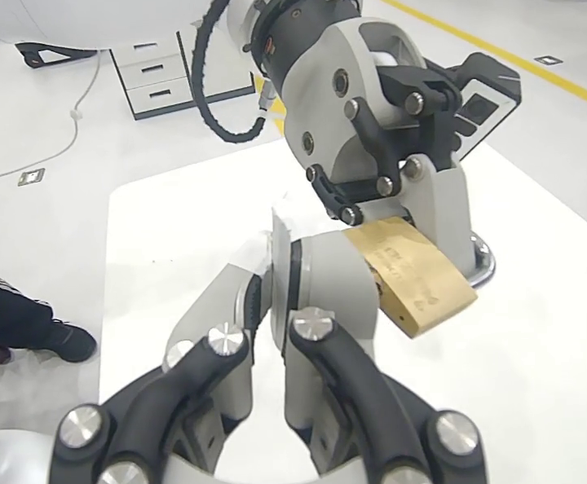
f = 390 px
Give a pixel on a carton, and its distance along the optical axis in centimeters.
I can't tell, because I don't see any carton.
Find the distance between the table at (580, 349) and the camera.
38.1 cm
